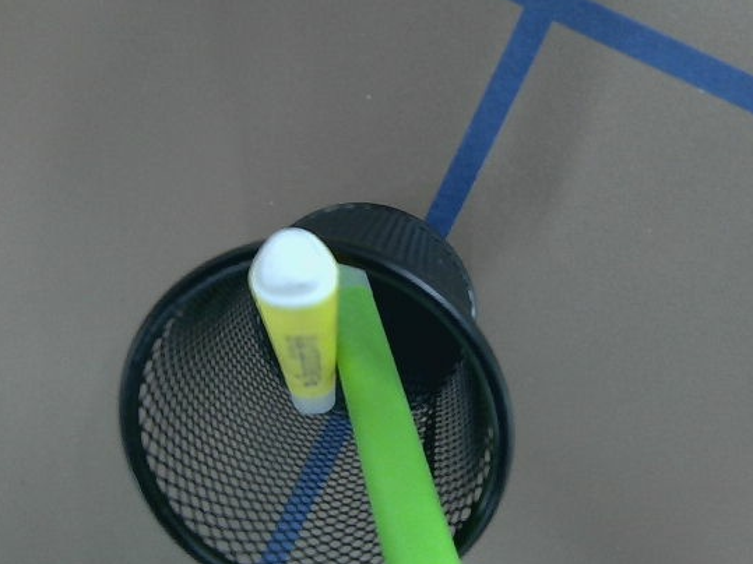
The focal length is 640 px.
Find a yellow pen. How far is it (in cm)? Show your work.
Location: (298, 327)
Opposite edges: (263, 321), (337, 321)
Size in pixels = 337 - 263 = 74 px
Real size ~ 1.5 cm
Distance from the camera = focal length * real size / size in pixels = 640 * 1.5 / 74 = 13.0 cm
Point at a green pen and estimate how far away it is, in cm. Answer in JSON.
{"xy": [394, 465], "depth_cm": 13.8}
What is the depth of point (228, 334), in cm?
20.8
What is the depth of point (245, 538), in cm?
17.1
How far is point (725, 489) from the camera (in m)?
0.240
